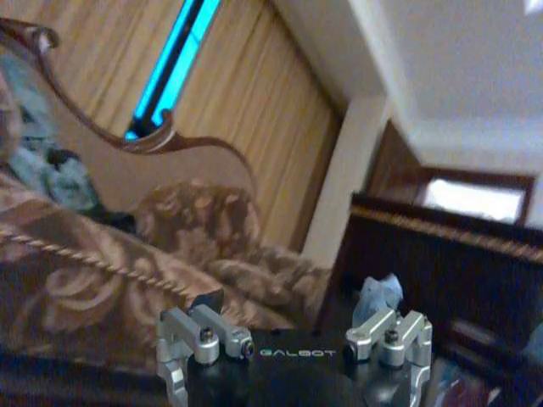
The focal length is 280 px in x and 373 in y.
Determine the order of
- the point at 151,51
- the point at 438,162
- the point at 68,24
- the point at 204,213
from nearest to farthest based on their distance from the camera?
the point at 204,213 → the point at 68,24 → the point at 151,51 → the point at 438,162

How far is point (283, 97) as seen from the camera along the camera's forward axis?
3.076 metres

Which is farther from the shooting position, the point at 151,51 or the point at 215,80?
the point at 215,80

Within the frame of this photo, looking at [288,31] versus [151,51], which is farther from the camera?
[288,31]

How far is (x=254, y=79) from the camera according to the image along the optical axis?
2785 mm

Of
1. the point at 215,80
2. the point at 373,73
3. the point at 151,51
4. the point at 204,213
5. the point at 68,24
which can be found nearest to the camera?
the point at 204,213

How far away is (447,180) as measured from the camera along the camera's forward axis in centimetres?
302.8

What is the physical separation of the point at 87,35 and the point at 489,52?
312.2 centimetres

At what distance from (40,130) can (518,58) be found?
3.257 m

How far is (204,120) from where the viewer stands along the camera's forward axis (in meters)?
2.475

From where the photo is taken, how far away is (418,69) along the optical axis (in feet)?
9.169

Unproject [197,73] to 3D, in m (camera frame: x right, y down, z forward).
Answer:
(-0.665, -0.868, 2.383)

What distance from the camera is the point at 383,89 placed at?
9.497 ft

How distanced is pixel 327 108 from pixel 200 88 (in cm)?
179.3

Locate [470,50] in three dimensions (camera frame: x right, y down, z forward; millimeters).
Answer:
(1728, -1033, 2401)

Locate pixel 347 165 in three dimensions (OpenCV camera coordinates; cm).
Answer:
(77.9, -32.9, 293.0)

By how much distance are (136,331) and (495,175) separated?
330.3cm

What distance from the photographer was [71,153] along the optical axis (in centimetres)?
117.5

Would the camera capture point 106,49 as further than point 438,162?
No

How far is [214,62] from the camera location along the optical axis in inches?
97.45

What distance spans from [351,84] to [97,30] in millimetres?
2400

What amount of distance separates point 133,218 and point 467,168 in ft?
10.477

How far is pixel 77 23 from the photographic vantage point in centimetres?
178.5
